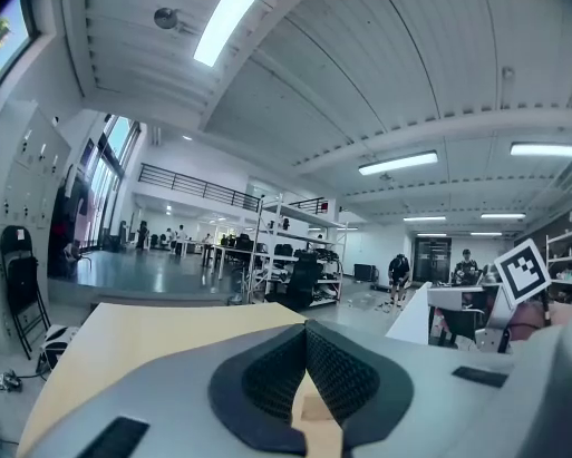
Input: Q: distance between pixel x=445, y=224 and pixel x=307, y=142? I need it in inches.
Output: 196.1in
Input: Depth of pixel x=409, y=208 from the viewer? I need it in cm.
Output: 413.5cm
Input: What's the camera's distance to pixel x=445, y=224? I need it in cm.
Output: 397.0cm
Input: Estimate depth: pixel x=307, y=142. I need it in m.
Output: 2.496m
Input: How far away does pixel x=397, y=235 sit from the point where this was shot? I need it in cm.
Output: 442.3cm
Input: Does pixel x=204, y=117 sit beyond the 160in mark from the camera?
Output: No
